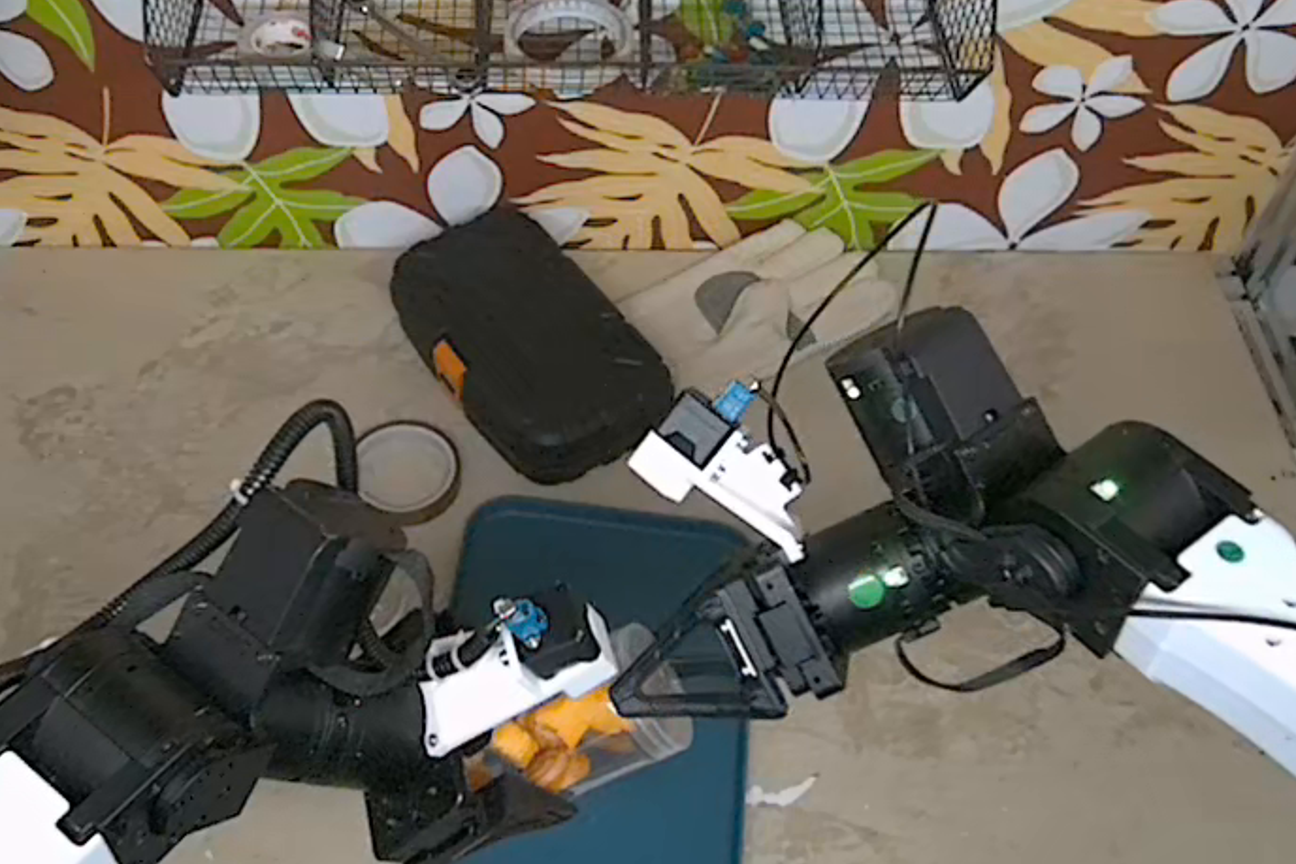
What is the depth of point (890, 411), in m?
0.594
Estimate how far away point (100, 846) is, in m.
0.477
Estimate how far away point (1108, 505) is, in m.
0.527
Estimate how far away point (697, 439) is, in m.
0.639
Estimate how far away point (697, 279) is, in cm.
122.0
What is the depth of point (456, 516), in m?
1.062
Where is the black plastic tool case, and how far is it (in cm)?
(513, 326), 110.3 cm
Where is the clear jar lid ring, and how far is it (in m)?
(407, 465), 1.092 m
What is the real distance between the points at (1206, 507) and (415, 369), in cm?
72.5
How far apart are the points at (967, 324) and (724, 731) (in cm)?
44.6
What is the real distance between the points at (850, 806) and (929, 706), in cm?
9.7
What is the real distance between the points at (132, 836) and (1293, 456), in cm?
100.9
